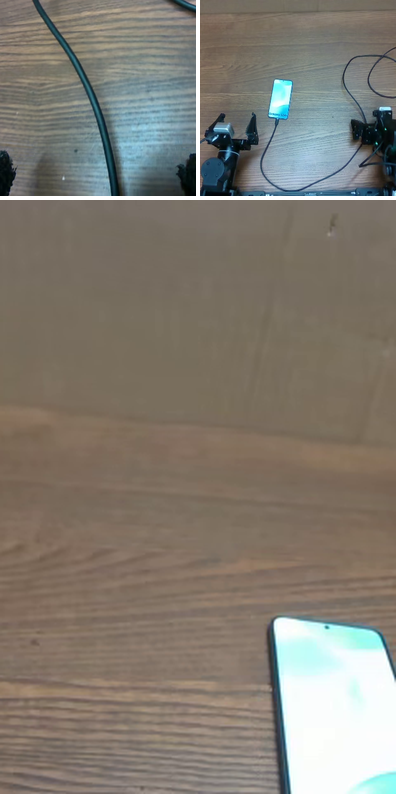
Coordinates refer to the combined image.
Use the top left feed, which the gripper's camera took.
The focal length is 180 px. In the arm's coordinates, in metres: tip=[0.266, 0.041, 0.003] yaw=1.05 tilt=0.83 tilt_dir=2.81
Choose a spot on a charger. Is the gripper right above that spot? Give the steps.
Charger: pixel (88, 92)
Spot straight below the gripper: (105, 162)
Offset right in the image: about -0.008 m
Offset up in the image: about 0.040 m
Image right, in the arm's axes = (cos(yaw), sin(yaw)) = (cos(1.05), sin(1.05)) = (0.498, 0.867)
Image up, in the arm's axes = (-sin(yaw), cos(yaw)) = (-0.867, 0.498)
Move = offset right * image right + offset up * image up = -0.008 * (0.498, 0.867) + 0.040 * (-0.867, 0.498) = (-0.039, 0.013) m
Target = tip + move = (0.266, 0.041) + (-0.039, 0.013) = (0.227, 0.054) m
Length of the move = sqrt((-0.039)^2 + 0.013^2) = 0.041 m
Lined up (within 0.02 m)? 0.041 >= 0.02, so no
